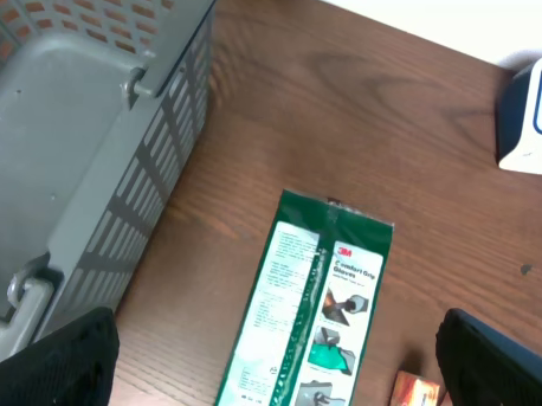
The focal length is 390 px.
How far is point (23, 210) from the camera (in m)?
0.406
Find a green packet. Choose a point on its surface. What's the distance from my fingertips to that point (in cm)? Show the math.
Where the fingertips would meet: at (271, 329), depth ≈ 9.5 cm
Green packet: at (297, 356), depth ≈ 40.3 cm
Ahead = object depth - fingertip depth = 40.3 - 9.5 = 30.8 cm
Right of the fingertips ≈ 2.5 cm
Down from the fingertips ≈ 13.8 cm
Total distance = √(ahead² + right² + down²) = √(30.8² + 2.5² + 13.8²) = 33.8 cm
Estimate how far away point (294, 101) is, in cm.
49.2
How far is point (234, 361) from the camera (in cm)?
40.0
